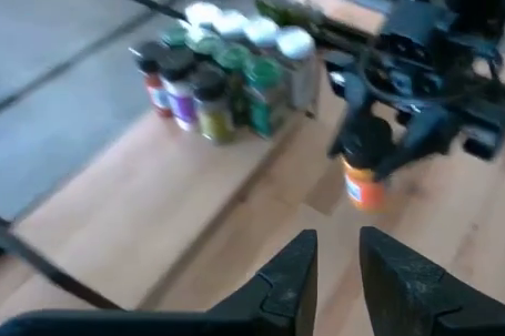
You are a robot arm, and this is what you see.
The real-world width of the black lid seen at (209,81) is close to 4.0 cm.
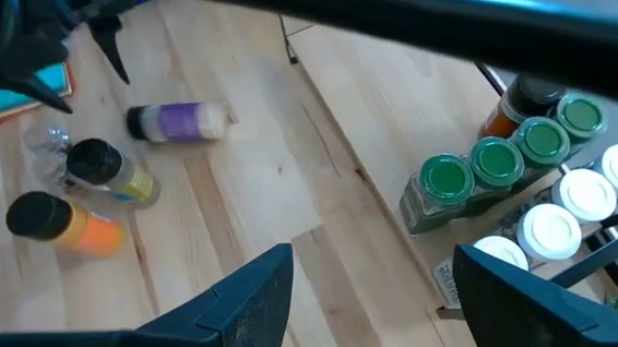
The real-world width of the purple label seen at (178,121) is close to 4.9 cm.
